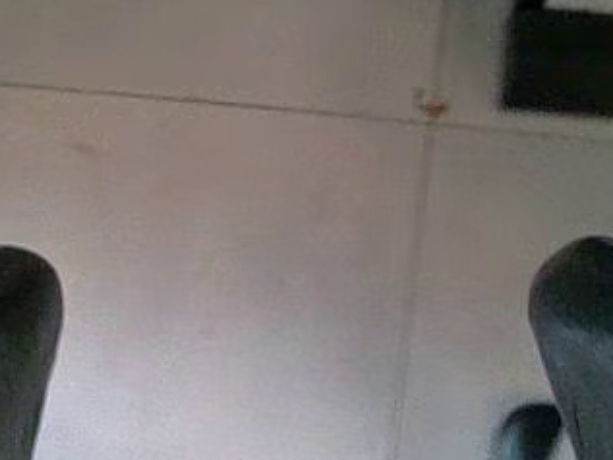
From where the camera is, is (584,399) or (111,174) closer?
(584,399)

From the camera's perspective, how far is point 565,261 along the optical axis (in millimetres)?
100

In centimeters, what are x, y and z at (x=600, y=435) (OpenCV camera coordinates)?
(3.2, 2.3, 8.8)

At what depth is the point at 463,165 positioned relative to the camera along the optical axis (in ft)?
1.963

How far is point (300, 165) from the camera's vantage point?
60.2cm

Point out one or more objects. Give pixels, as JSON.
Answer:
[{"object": "pale tiled floor", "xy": [105, 8]}]

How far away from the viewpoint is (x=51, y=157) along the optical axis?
1.994ft

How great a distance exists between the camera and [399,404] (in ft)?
1.914

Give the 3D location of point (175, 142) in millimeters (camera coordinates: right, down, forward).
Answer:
(-102, -68, 606)

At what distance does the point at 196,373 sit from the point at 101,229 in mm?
134

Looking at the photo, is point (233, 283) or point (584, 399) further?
point (233, 283)

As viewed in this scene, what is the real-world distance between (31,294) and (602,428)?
66 millimetres

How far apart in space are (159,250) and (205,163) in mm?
76

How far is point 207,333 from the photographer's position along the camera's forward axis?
591 millimetres

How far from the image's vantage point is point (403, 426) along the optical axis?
58.2cm

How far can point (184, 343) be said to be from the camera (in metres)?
0.591

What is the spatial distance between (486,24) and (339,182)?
0.163m
